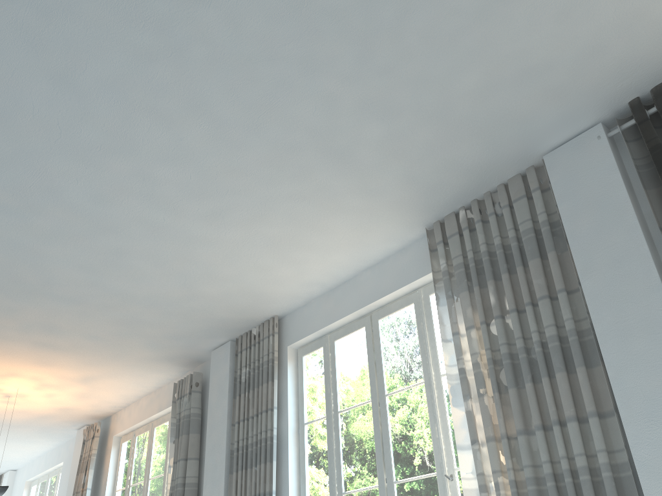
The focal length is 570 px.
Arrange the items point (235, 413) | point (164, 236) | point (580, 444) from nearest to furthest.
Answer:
point (580, 444) < point (164, 236) < point (235, 413)

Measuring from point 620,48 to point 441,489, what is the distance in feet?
8.93

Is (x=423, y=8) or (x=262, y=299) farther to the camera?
(x=262, y=299)

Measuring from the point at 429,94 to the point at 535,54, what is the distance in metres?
0.55

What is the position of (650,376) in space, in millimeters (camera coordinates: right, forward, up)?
(1480, 2654, -560)

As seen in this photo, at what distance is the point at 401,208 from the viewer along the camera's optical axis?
12.9 feet

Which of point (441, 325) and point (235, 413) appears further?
point (235, 413)

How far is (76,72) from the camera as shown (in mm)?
2783

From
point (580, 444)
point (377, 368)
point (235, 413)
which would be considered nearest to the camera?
point (580, 444)

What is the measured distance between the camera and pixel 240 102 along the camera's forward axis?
301 centimetres

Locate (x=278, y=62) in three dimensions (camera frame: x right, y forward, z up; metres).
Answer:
(-0.25, 2.79, 0.94)

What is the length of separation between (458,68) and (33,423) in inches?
313

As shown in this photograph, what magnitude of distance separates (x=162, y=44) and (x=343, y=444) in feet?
10.3

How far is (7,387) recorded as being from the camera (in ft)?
22.3

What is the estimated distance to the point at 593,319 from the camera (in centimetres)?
295

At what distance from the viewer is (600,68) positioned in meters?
2.92

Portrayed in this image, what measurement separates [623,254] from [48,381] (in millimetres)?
6239

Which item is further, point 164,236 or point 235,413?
point 235,413

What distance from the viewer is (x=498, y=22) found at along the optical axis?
265 cm

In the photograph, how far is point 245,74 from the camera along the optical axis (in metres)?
2.85

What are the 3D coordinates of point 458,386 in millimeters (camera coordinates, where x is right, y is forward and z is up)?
(790, 3567, -818)

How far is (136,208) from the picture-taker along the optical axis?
3783 millimetres

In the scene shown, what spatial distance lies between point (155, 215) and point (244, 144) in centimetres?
96
